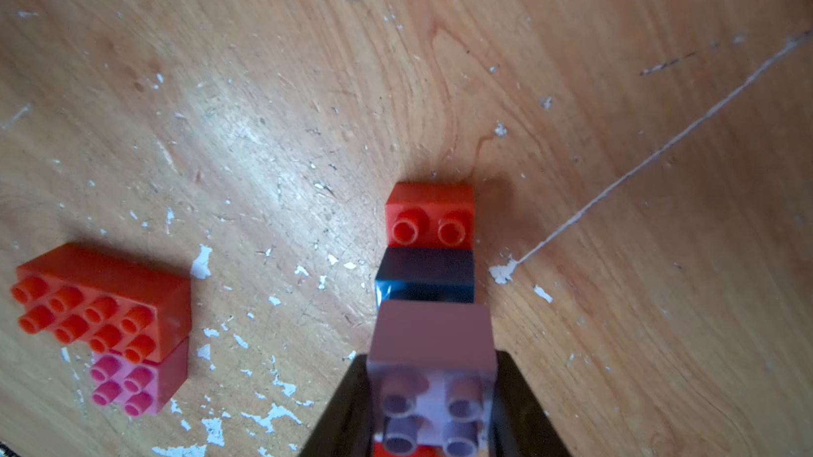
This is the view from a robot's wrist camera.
> Can you confirm whether the lilac lego brick at <430, 356> is wider than 20 mm?
(a) Yes
(b) No
(a)
> Image question: is the lilac lego brick at <430, 356> up or down from the blue brick at <417, 273>?
(a) down
(b) up
(a)
